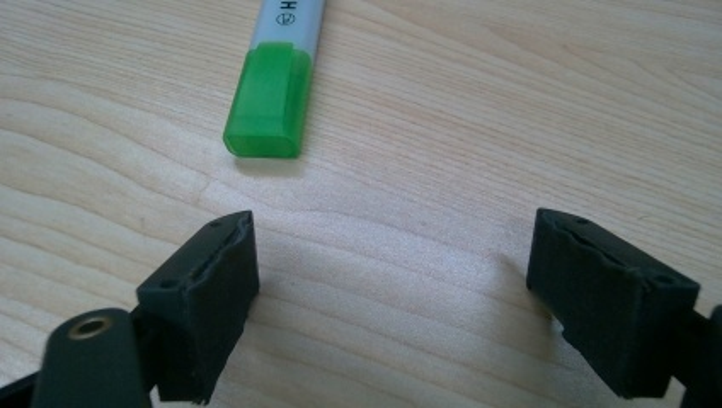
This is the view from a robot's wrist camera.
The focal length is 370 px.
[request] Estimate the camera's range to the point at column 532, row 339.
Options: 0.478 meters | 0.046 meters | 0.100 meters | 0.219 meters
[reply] 0.100 meters
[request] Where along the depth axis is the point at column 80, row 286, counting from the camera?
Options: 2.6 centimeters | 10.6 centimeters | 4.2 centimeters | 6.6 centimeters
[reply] 10.6 centimeters
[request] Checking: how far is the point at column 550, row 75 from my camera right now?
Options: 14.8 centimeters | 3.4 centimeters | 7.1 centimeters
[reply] 14.8 centimeters
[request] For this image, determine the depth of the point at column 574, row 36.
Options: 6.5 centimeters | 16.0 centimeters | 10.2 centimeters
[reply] 16.0 centimeters
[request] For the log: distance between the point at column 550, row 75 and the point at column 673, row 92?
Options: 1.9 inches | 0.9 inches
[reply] 1.9 inches
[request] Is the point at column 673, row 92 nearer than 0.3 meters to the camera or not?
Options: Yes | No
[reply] Yes
